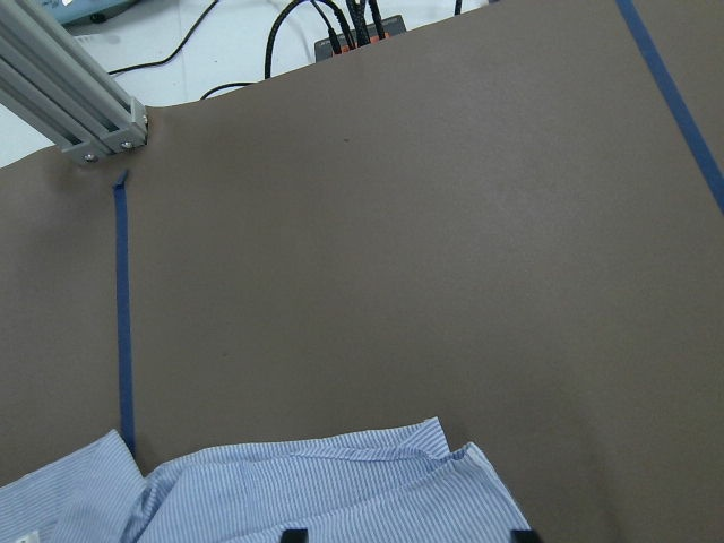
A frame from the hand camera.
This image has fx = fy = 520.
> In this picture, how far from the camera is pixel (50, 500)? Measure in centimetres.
About 33.7 cm
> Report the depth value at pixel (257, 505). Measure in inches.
About 12.2 in
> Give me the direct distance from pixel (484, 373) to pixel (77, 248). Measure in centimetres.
About 31.9 cm
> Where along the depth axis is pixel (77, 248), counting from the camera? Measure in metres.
About 0.406 m
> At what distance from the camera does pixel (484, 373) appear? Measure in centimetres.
About 30.9 cm
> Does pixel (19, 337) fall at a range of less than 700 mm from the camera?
Yes
